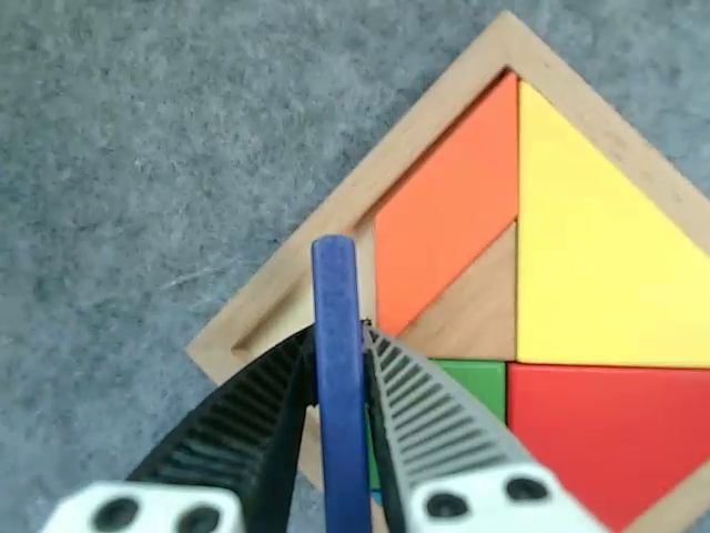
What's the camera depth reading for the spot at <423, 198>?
Its depth is about 128 mm.
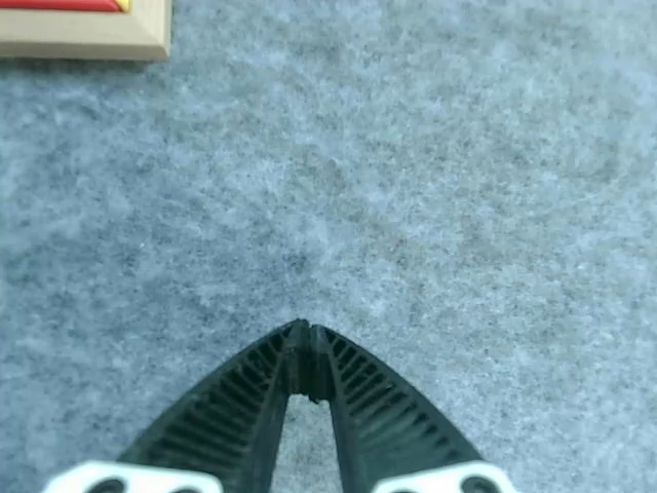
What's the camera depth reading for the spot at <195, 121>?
Its depth is about 137 mm.
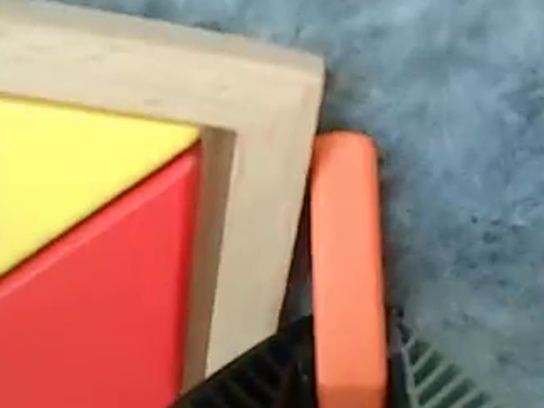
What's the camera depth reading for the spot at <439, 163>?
Its depth is about 106 mm.
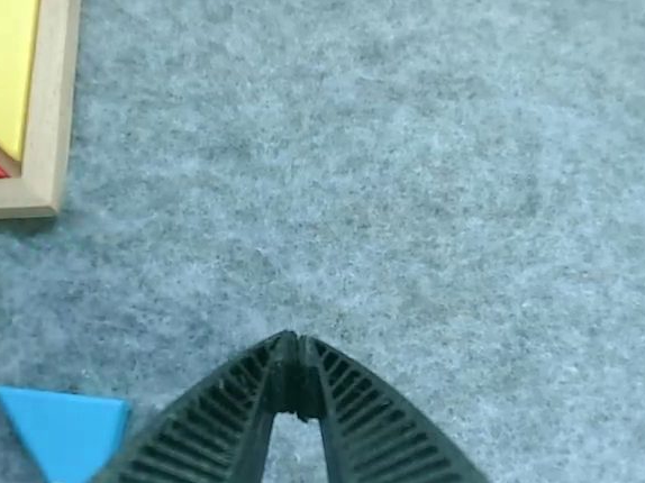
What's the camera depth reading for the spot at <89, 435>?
Its depth is about 131 mm.
